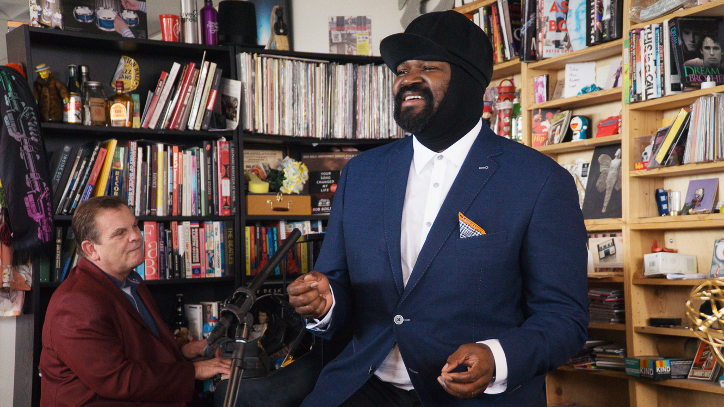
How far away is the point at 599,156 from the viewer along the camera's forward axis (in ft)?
10.4

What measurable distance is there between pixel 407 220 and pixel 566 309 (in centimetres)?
41

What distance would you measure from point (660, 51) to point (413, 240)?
1825mm

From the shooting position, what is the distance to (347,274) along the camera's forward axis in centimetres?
158

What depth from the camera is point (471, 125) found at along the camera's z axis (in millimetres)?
1571

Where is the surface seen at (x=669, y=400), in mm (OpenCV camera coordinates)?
(1416, 904, 2910)

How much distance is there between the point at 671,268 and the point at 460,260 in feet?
5.93

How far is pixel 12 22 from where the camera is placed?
296cm

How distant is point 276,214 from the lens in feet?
10.8

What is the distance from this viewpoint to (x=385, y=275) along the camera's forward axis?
1444 mm

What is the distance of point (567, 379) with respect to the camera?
3.40 metres

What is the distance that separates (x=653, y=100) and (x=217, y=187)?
207 cm

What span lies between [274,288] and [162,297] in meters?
0.58

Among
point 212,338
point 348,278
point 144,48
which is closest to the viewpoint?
point 212,338

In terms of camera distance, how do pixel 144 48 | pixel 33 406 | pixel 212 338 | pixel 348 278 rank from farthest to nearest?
pixel 144 48, pixel 33 406, pixel 348 278, pixel 212 338

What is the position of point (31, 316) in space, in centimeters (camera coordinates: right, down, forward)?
(-144, 49, 277)

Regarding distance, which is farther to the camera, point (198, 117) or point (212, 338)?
point (198, 117)

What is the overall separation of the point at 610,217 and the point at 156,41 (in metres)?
2.34

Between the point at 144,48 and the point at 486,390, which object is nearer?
the point at 486,390

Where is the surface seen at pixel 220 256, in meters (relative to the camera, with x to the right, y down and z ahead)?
(-0.71, 0.27, 3.18)

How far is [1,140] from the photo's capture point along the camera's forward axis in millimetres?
2627

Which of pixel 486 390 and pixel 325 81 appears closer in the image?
pixel 486 390

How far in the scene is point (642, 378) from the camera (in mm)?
2709
